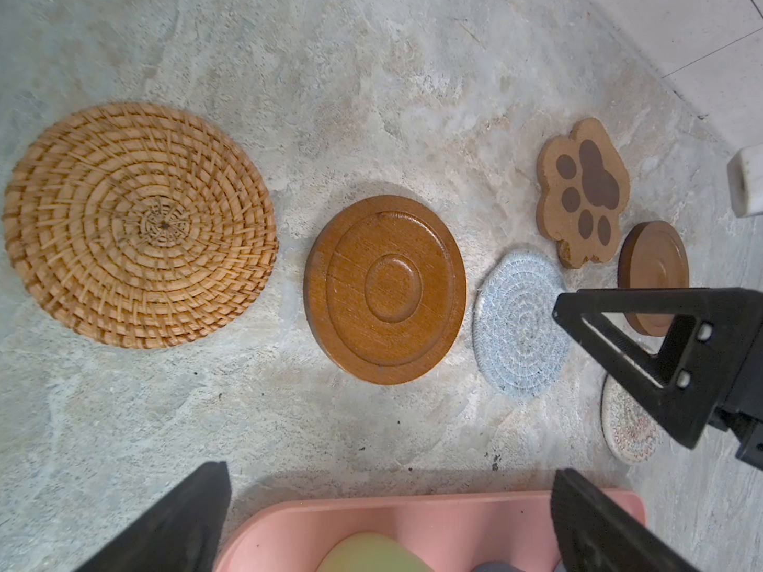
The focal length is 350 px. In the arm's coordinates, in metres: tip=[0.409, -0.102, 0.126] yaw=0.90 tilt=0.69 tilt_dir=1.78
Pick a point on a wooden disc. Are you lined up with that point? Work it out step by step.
Wooden disc: pixel (385, 285)
Where the gripper would land if lowered straight down: (289, 383)
Offset right in the picture ~ 0.056 m
Offset up in the picture ~ 0.052 m
Picture right, in the arm's axes = (cos(yaw), sin(yaw)) = (cos(0.90), sin(0.90)) = (0.622, 0.783)
Picture up, in the arm's axes = (-sin(yaw), cos(yaw)) = (-0.783, 0.622)
Move = offset right * picture right + offset up * picture up = 0.056 * (0.622, 0.783) + 0.052 * (-0.783, 0.622) = (-0.006, 0.076) m
Target = tip + move = (0.409, -0.102) + (-0.006, 0.076) = (0.403, -0.026) m
Length of the move = sqrt((-0.006)**2 + 0.076**2) = 0.076 m
Lined up (within 0.02 m)? 0.076 >= 0.02, so no
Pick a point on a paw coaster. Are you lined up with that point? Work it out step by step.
Paw coaster: pixel (584, 181)
Where the gripper would land if lowered straight down: (289, 383)
Offset right in the picture ~ 0.253 m
Offset up in the picture ~ 0.141 m
Picture right, in the arm's axes = (cos(yaw), sin(yaw)) = (cos(0.90), sin(0.90)) = (0.622, 0.783)
Picture up, in the arm's axes = (-sin(yaw), cos(yaw)) = (-0.783, 0.622)
Move = offset right * picture right + offset up * picture up = 0.253 * (0.622, 0.783) + 0.141 * (-0.783, 0.622) = (0.047, 0.286) m
Target = tip + move = (0.409, -0.102) + (0.047, 0.286) = (0.456, 0.184) m
Length of the move = sqrt(0.047**2 + 0.286**2) = 0.290 m
Lined up (within 0.02 m)? 0.290 >= 0.02, so no
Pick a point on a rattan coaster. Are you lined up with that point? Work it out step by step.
Rattan coaster: pixel (141, 243)
Where the gripper would land if lowered straight down: (289, 383)
Offset right in the picture ~ -0.070 m
Offset up in the picture ~ 0.069 m
Picture right, in the arm's axes = (cos(yaw), sin(yaw)) = (cos(0.90), sin(0.90)) = (0.622, 0.783)
Picture up, in the arm's axes = (-sin(yaw), cos(yaw)) = (-0.783, 0.622)
Move = offset right * picture right + offset up * picture up = -0.070 * (0.622, 0.783) + 0.069 * (-0.783, 0.622) = (-0.098, -0.012) m
Target = tip + move = (0.409, -0.102) + (-0.098, -0.012) = (0.311, -0.114) m
Length of the move = sqrt((-0.098)**2 + (-0.012)**2) = 0.099 m
Lined up (within 0.02 m)? 0.099 >= 0.02, so no
